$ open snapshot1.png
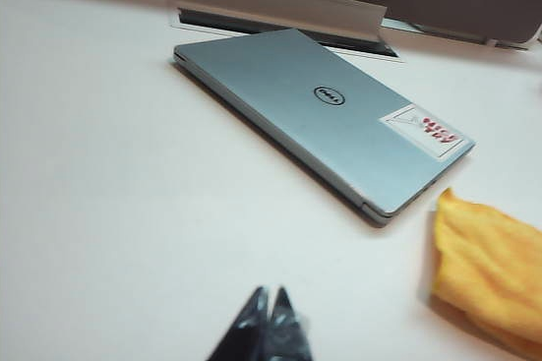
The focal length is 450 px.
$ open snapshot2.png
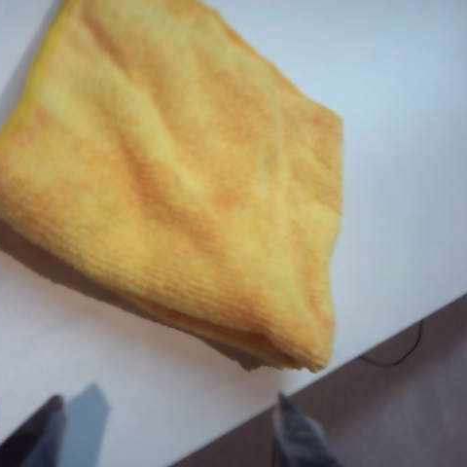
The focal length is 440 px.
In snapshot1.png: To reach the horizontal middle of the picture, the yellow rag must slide left.
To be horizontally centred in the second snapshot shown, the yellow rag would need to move right.
